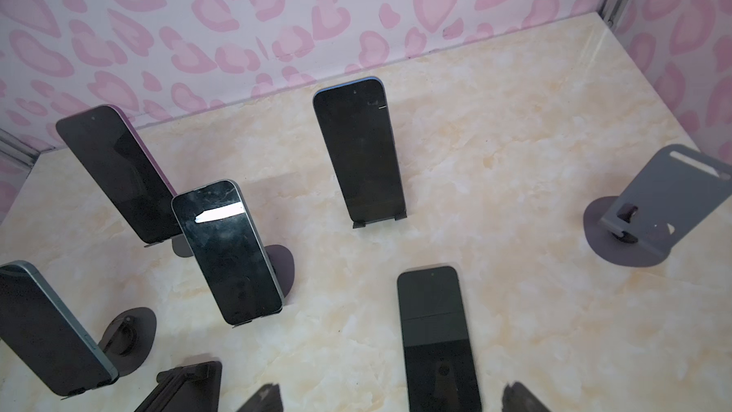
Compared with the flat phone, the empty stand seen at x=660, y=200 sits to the right in the photo.
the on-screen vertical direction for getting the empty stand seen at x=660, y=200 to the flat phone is down
